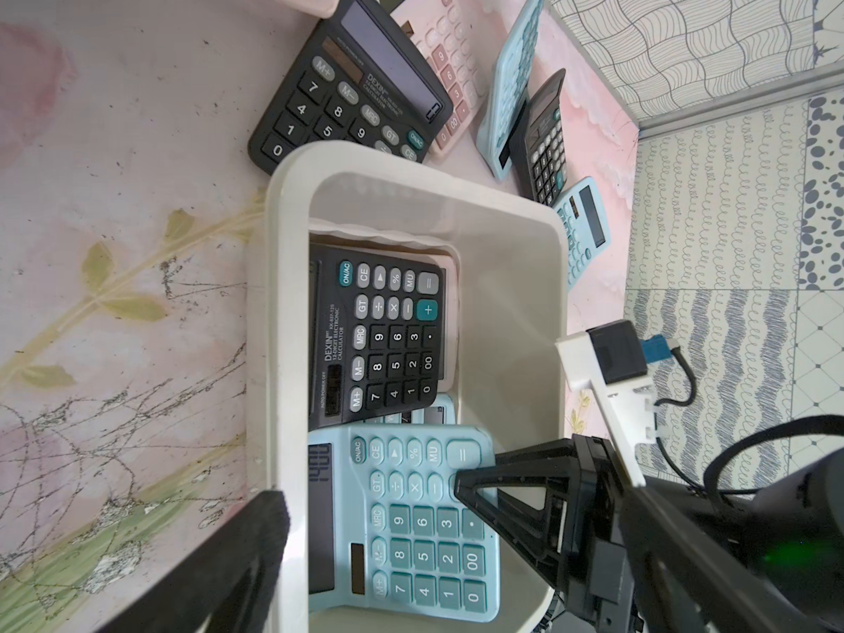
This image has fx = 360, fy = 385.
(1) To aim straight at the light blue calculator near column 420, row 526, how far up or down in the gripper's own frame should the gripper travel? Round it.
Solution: Down by 6 in.
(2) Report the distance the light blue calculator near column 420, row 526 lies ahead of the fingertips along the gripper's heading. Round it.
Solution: 4 in.
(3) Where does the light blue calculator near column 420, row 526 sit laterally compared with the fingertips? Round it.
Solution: Left by 1 in.
